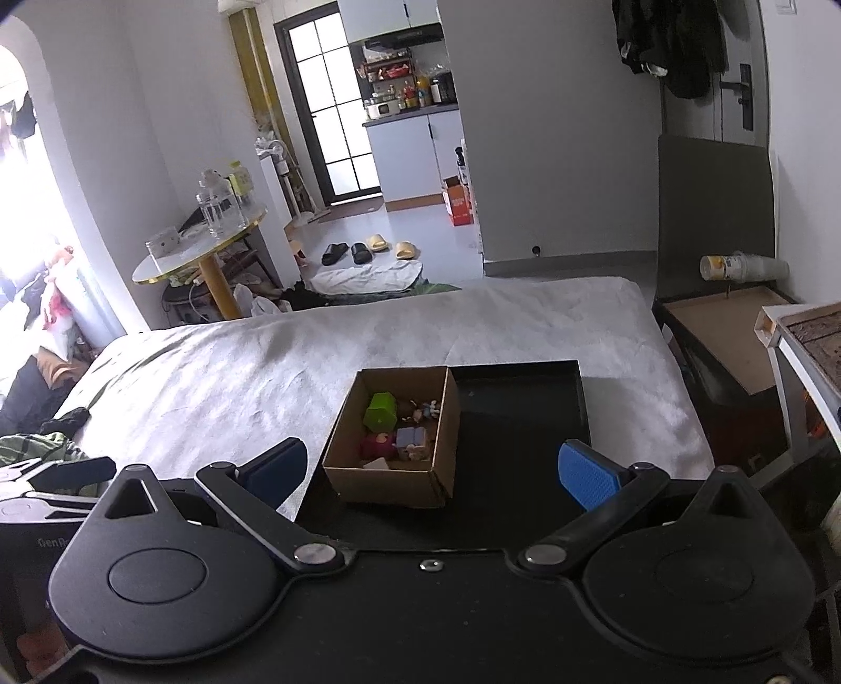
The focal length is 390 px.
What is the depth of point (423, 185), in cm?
280.3
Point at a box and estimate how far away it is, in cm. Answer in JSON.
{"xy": [416, 485], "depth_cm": 46.6}
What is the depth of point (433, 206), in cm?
284.8
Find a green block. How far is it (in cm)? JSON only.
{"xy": [381, 416], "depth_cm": 60.9}
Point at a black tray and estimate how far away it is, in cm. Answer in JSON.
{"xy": [521, 412], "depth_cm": 61.8}
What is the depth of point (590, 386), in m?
0.63
